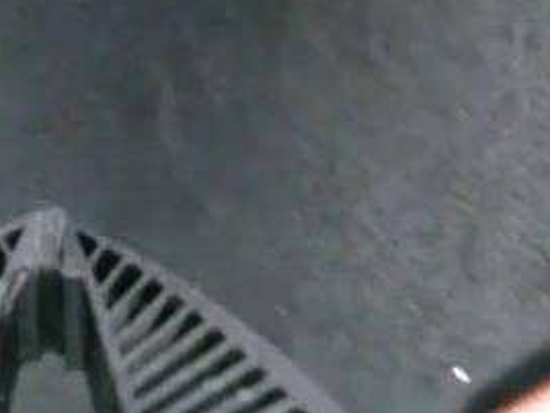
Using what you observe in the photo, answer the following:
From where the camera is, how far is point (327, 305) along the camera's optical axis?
19.9 centimetres

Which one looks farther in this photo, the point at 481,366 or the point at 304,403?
the point at 481,366

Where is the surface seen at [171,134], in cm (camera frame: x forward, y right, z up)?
(19.1, -2.1, 1.5)

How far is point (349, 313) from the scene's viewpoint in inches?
7.90

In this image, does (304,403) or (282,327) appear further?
(282,327)

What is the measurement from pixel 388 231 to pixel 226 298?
0.04 metres

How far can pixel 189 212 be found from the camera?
0.629ft

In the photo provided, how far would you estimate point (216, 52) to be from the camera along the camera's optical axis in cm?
19.5

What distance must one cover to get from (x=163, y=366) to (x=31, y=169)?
95 mm

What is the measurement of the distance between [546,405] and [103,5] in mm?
121

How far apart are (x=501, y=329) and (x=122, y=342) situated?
12.4 centimetres

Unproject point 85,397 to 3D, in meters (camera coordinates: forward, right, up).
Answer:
(0.185, -0.037, -0.037)

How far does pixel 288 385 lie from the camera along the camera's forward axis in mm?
96

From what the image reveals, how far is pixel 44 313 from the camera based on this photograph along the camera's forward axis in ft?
0.39

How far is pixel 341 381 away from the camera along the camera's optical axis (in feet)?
0.66

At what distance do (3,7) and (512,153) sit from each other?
0.373ft

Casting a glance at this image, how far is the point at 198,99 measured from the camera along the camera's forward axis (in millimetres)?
193

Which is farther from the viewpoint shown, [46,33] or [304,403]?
[46,33]

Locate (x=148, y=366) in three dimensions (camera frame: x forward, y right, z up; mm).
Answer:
(98, -13, -16)

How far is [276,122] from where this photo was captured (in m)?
0.20

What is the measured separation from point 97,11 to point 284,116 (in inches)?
1.78
